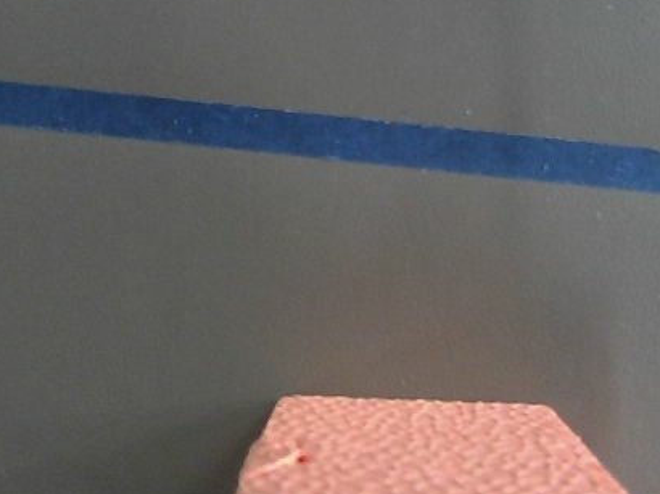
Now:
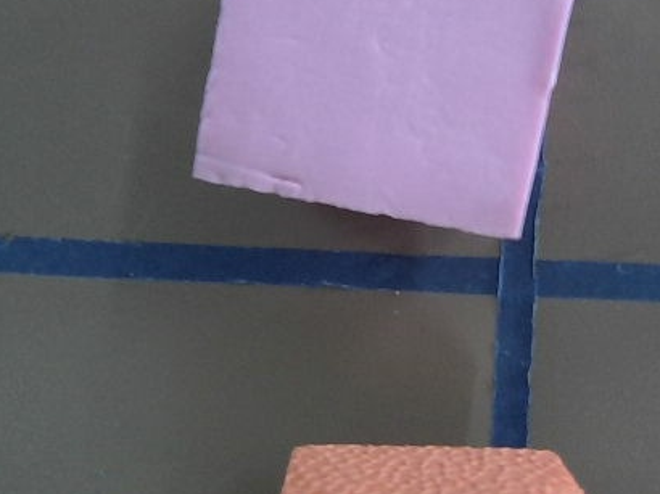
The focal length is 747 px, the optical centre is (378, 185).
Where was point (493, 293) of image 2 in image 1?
out of view
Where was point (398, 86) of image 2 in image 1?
out of view
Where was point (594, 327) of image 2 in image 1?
out of view
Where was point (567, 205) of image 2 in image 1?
out of view
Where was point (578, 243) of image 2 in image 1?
out of view
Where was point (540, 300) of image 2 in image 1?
out of view
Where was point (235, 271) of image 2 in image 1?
out of view
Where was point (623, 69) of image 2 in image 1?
out of view
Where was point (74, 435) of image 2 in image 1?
out of view
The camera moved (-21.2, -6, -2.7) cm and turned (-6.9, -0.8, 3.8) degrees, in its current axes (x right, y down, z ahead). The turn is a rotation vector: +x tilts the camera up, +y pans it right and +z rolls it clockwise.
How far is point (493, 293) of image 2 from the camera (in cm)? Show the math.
Match in image 1: out of view, so can't triangulate
Estimated depth ≈ 19.1 cm
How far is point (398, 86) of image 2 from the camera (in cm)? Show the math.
Match in image 1: out of view, so can't triangulate
Estimated depth ≈ 13.3 cm
